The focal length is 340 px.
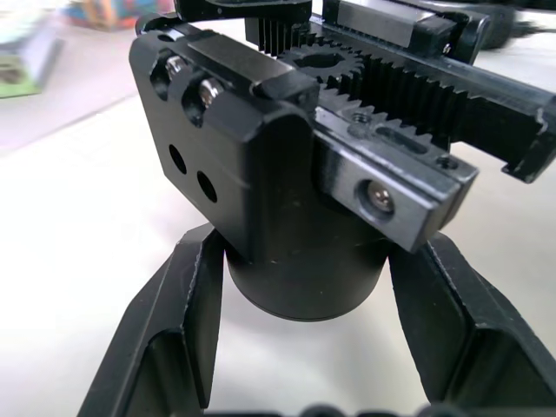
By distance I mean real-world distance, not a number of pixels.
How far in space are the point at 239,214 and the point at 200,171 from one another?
1.3 centimetres

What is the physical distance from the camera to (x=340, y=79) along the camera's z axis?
6.4 cm

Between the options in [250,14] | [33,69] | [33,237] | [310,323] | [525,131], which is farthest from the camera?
[33,69]

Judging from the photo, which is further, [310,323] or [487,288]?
[310,323]

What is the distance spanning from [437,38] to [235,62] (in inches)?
1.54

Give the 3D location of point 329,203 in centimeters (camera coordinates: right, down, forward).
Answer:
(1.0, -0.1, 6.2)

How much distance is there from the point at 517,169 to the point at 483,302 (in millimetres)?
24

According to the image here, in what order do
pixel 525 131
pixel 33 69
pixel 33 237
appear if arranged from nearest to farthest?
pixel 525 131
pixel 33 237
pixel 33 69

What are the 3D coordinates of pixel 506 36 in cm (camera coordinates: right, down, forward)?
(22.4, -16.7, 32.7)

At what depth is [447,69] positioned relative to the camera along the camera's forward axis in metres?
0.063

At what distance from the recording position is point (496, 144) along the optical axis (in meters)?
0.058

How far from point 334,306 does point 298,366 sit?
32mm

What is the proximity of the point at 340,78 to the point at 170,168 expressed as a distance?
1.65 inches

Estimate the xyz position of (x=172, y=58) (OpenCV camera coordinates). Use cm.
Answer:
(-1.9, -2.8, 6.3)

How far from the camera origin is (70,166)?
20.2cm

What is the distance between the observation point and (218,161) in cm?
5.8

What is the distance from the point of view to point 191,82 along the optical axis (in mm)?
59

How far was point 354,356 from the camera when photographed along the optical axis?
0.107 metres

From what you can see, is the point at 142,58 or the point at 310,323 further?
the point at 310,323

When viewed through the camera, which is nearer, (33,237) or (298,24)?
(298,24)

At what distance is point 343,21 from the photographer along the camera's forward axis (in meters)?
0.076

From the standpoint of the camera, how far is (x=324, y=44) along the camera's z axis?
7.2 centimetres

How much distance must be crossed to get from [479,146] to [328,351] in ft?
0.255
